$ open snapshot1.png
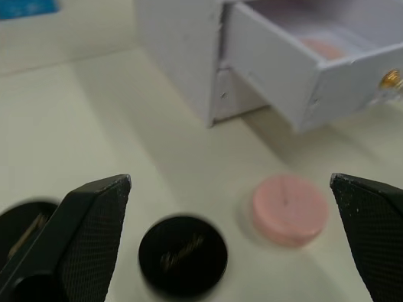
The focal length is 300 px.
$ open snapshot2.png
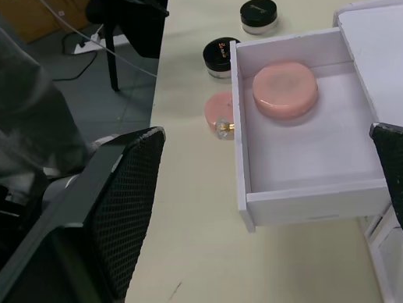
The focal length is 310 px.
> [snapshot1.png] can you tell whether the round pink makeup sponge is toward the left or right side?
Right.
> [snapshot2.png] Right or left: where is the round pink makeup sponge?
Right.
